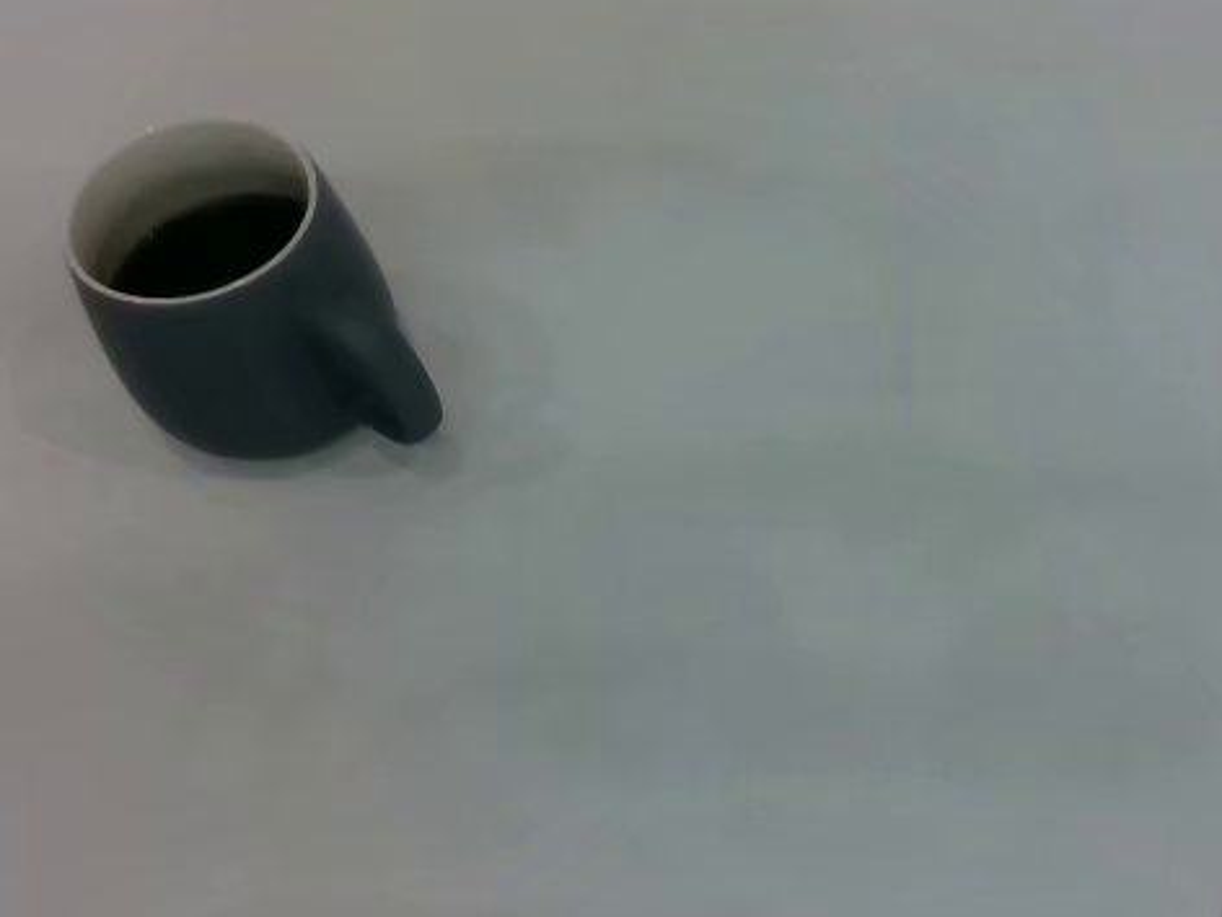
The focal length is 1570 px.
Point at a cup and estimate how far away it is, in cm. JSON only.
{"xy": [229, 361], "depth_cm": 51.7}
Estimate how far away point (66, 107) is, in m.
0.644
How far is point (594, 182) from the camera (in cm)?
63.0
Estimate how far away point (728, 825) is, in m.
0.498
